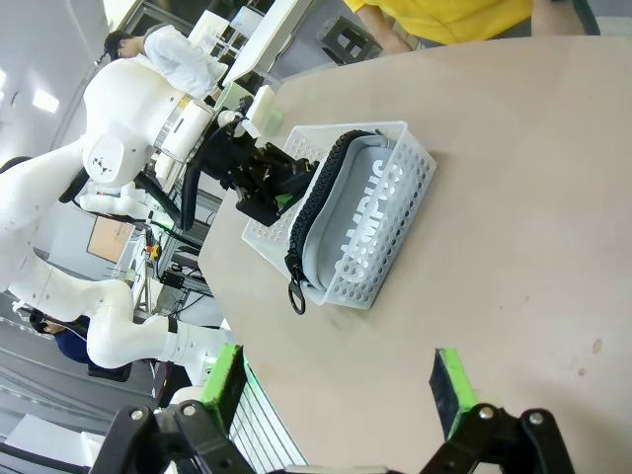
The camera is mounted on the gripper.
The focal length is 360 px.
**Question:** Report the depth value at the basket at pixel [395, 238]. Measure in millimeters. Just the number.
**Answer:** 396

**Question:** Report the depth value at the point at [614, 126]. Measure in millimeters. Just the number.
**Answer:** 229

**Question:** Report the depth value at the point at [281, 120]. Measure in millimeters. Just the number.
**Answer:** 862

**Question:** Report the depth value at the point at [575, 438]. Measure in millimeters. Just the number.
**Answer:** 184

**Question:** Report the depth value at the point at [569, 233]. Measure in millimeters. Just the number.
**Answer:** 248

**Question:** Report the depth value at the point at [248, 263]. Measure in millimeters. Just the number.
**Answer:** 720

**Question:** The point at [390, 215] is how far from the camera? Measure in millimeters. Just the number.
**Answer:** 382

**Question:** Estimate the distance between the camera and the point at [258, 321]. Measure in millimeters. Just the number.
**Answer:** 606

